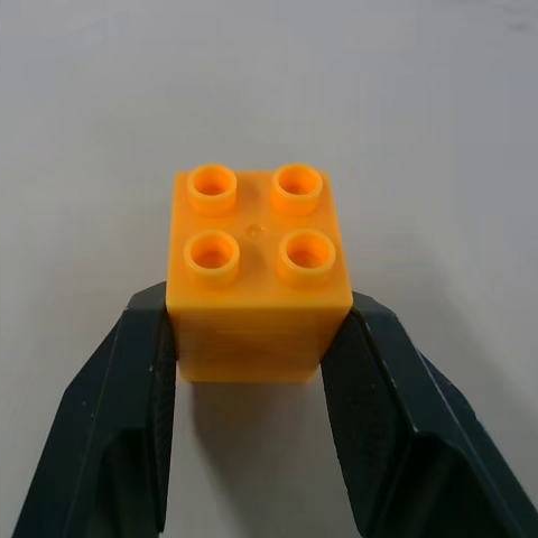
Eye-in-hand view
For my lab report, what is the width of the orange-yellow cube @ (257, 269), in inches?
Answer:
~1.2 in
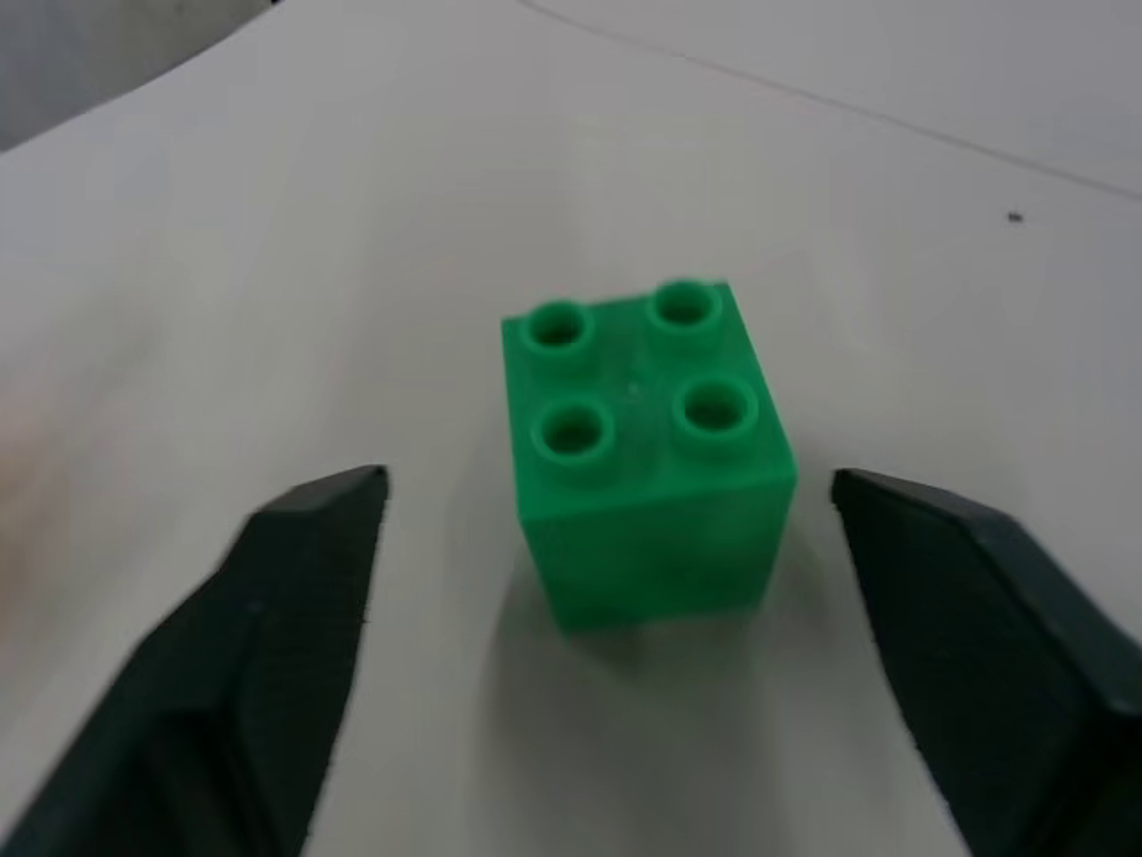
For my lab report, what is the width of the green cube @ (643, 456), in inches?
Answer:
~1.3 in
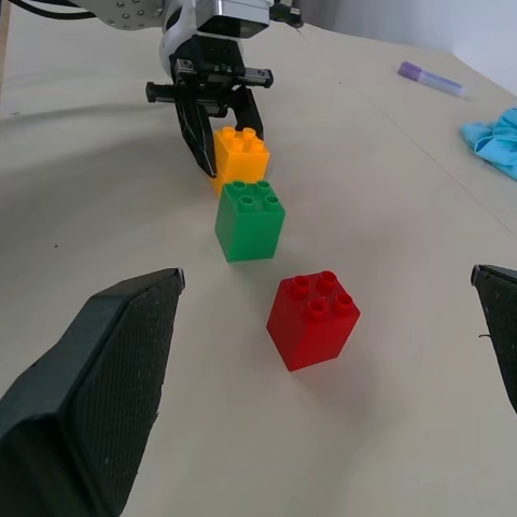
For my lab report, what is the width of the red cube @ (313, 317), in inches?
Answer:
~1.9 in
